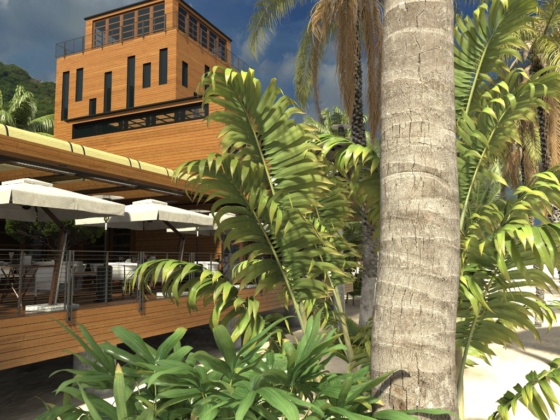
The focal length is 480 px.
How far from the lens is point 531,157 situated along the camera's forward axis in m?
17.7

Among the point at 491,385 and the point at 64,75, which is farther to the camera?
the point at 64,75

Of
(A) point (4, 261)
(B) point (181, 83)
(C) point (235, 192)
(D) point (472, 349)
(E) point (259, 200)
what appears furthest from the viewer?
(B) point (181, 83)

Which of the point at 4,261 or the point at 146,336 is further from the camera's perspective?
the point at 4,261

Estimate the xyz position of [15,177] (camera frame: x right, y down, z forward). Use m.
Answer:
(-7.00, -0.61, 12.81)

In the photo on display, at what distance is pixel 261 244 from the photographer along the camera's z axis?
384 cm

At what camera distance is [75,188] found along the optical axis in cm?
1490

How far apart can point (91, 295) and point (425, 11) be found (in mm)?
11102

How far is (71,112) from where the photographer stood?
32747 millimetres

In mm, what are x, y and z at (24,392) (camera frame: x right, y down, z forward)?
(-4976, 3740, 9437)

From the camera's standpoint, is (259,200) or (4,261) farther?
(4,261)

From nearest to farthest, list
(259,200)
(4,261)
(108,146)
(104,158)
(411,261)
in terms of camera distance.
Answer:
(411,261) → (259,200) → (104,158) → (4,261) → (108,146)

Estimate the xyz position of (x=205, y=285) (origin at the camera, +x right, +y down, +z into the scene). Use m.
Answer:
(-0.54, 0.61, 3.52)

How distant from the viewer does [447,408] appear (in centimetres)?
222

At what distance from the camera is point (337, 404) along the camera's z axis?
2268 millimetres

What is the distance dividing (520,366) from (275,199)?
11.3 m

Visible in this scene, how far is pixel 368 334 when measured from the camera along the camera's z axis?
6.03m

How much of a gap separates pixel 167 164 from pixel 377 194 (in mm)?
15478

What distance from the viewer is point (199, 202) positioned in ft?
59.0

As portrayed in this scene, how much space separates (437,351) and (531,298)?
34.3 m

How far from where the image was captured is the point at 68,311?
791 centimetres

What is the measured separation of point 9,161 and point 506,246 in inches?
410

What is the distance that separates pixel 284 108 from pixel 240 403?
2293 millimetres
